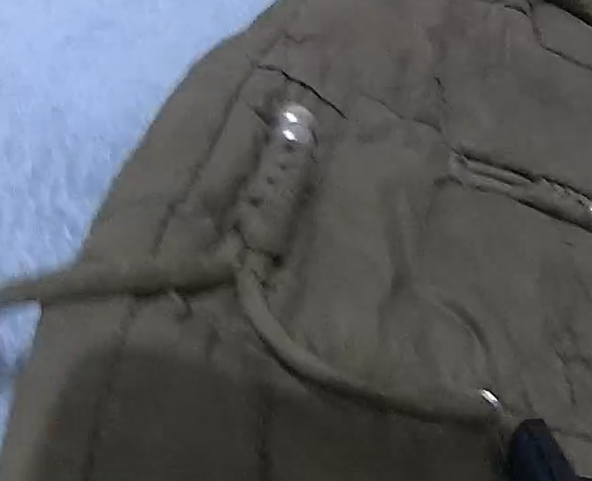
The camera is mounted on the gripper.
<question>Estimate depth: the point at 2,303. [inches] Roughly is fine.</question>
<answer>About 4 in from the camera.</answer>
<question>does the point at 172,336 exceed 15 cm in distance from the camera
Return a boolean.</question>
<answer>False</answer>
